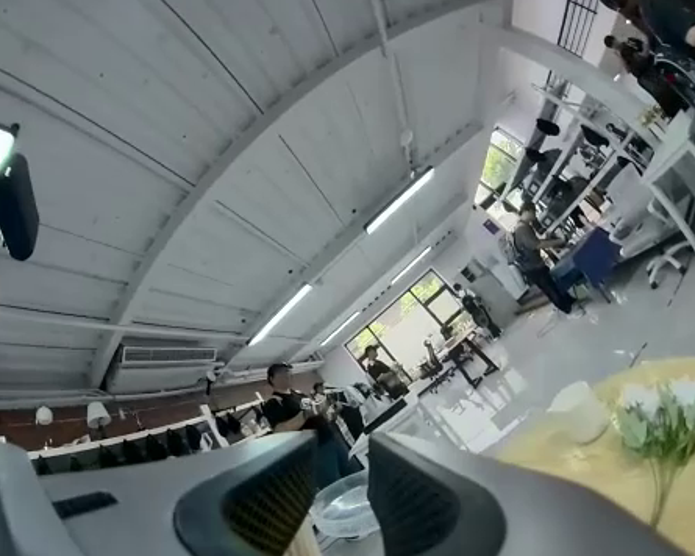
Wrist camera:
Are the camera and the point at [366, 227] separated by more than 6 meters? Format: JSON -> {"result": false}
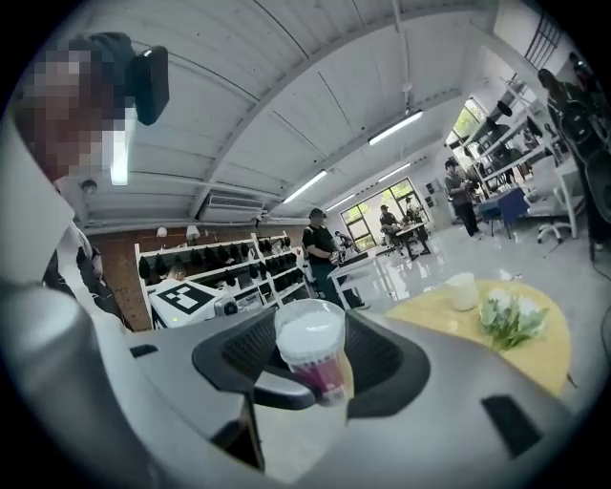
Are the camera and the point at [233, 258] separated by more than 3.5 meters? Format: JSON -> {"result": false}
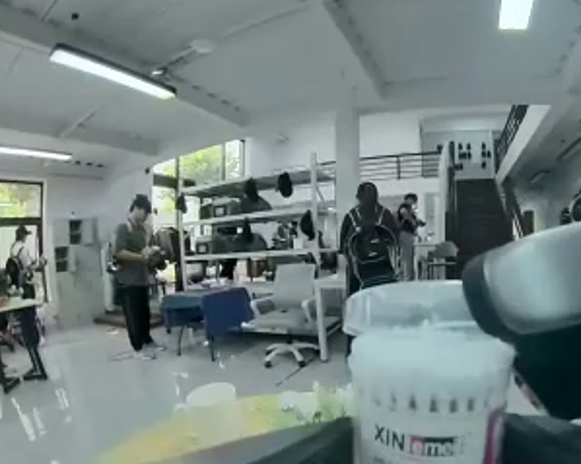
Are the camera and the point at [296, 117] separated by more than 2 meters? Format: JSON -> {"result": true}
